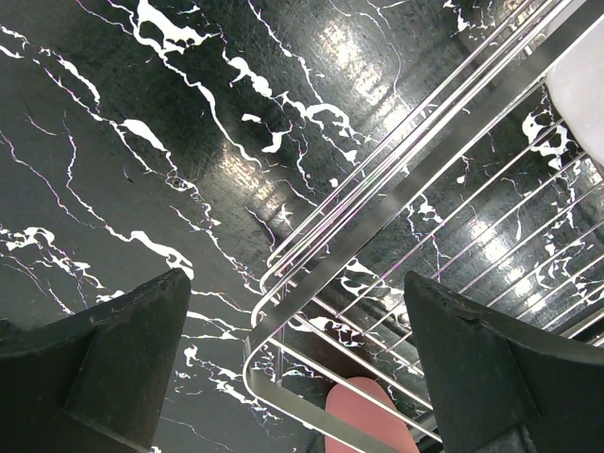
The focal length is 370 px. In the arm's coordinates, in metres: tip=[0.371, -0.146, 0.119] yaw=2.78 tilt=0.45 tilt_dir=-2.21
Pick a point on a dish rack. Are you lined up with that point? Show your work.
Dish rack: at (277, 323)
Spot straight below the gripper: (279, 192)
Error right in the picture ≈ -0.008 m
Error up in the picture ≈ -0.021 m
Picture right, in the arm's axes = (cos(yaw), sin(yaw)) = (cos(2.78), sin(2.78)) = (-0.935, 0.354)
Picture up, in the arm's axes = (-sin(yaw), cos(yaw)) = (-0.354, -0.935)
Move = error right × picture right + error up × picture up = -0.008 × (-0.935, 0.354) + (-0.021) × (-0.354, -0.935) = (0.015, 0.017) m
Target = tip + move = (0.371, -0.146) + (0.015, 0.017) = (0.386, -0.129) m
Length of the move = √(0.015² + 0.017²) = 0.023 m
Lined up (within 0.02 m)? 0.023 ≥ 0.02, so no
